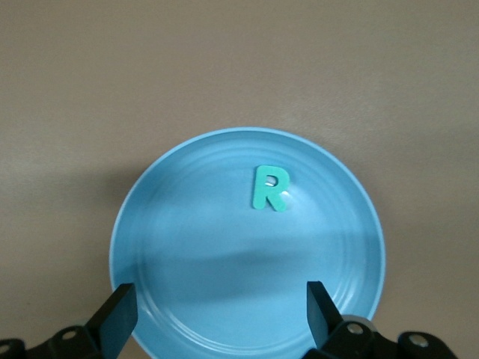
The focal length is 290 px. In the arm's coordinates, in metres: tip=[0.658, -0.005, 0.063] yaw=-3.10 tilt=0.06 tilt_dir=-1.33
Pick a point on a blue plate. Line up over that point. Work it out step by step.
Blue plate: at (220, 267)
Where the gripper would land: (227, 252)
Offset right in the picture ≈ -0.005 m
Offset up in the picture ≈ -0.012 m
Picture right, in the arm's axes = (cos(yaw), sin(yaw)) = (cos(-3.10), sin(-3.10)) = (-0.999, -0.042)
Picture up, in the arm's axes = (-sin(yaw), cos(yaw)) = (0.042, -0.999)
Move = offset right × picture right + offset up × picture up = -0.005 × (-0.999, -0.042) + (-0.012) × (0.042, -0.999) = (0.004, 0.012) m
Goal = tip + move = (0.658, -0.005) + (0.004, 0.012) = (0.662, 0.007) m
Distance to move = √(0.004² + 0.012²) = 0.013 m
Lined up to begin with (within 0.02 m)? 0.013 < 0.02, so yes
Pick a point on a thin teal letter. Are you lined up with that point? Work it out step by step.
Thin teal letter: at (265, 191)
Where the gripper would land: (227, 252)
Offset right in the picture ≈ 0.030 m
Offset up in the picture ≈ 0.049 m
Picture right, in the arm's axes = (cos(yaw), sin(yaw)) = (cos(-3.10), sin(-3.10)) = (-0.999, -0.042)
Picture up, in the arm's axes = (-sin(yaw), cos(yaw)) = (0.042, -0.999)
Move = offset right × picture right + offset up × picture up = 0.030 × (-0.999, -0.042) + 0.049 × (0.042, -0.999) = (-0.028, -0.050) m
Goal = tip + move = (0.658, -0.005) + (-0.028, -0.050) = (0.630, -0.055) m
Distance to move = √((-0.028)² + (-0.050)²) = 0.057 m
Lined up (within 0.02 m)? 0.057 ≥ 0.02, so no
